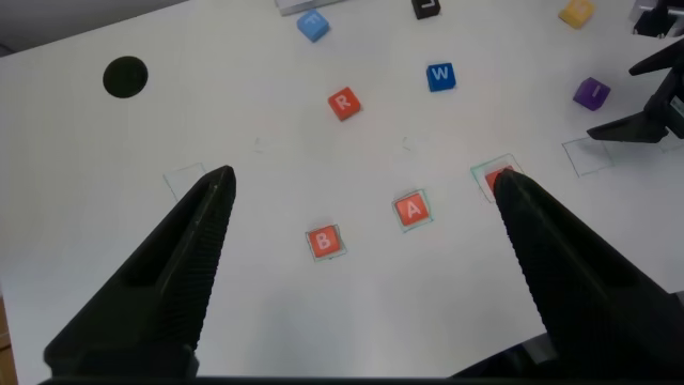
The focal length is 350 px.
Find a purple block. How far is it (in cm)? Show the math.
Pixel: (592, 92)
Endpoints: (579, 86), (604, 101)
Span in the image = sqrt((604 - 579)^2 + (101 - 86)^2) = 29 px
Actual span: about 3.5 cm
Distance = focal length * actual span / span in the image = 350 * 3.5 / 29 = 42.2 cm
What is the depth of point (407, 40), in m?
0.46
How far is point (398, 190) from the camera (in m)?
0.42
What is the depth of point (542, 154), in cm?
42.9
